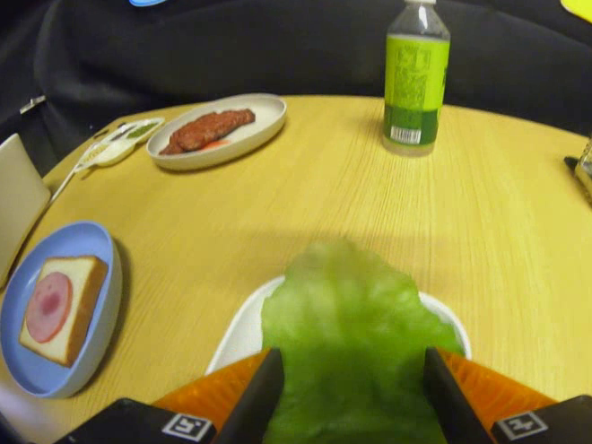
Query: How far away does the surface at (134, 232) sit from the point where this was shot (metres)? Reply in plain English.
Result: Seen from the camera, the surface at (134, 232) lies at a depth of 0.280 m.
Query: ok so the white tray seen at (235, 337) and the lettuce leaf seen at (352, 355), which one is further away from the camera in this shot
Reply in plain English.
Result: Ranking the white tray seen at (235, 337) and the lettuce leaf seen at (352, 355) by depth, the farther comes out as the white tray.
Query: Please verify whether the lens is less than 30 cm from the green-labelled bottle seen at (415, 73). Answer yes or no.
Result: yes
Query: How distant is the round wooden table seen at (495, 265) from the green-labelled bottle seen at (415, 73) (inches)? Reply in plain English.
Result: The real-world distance between the green-labelled bottle seen at (415, 73) and the round wooden table seen at (495, 265) is approximately 8.0 in.
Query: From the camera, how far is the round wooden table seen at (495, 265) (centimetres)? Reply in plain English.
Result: The round wooden table seen at (495, 265) sits 17.3 cm from the camera.
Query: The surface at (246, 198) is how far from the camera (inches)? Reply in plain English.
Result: The distance from the camera to the surface at (246, 198) is 11.1 in.
